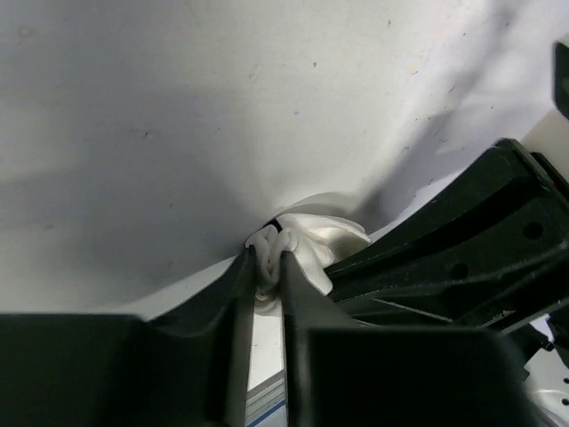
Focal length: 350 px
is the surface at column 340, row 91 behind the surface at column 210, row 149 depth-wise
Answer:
Yes
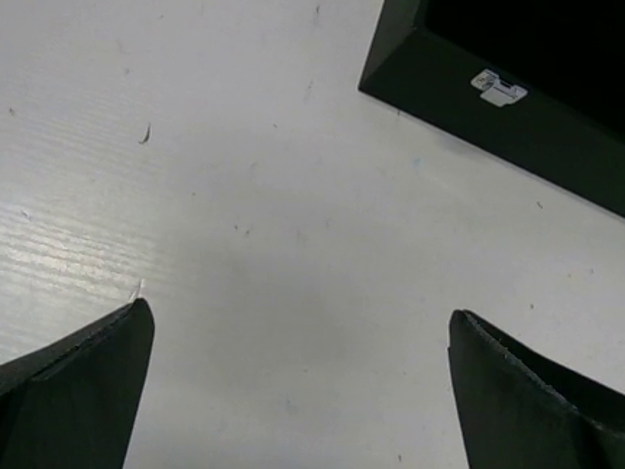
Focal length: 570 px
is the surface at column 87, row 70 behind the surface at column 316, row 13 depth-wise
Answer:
No
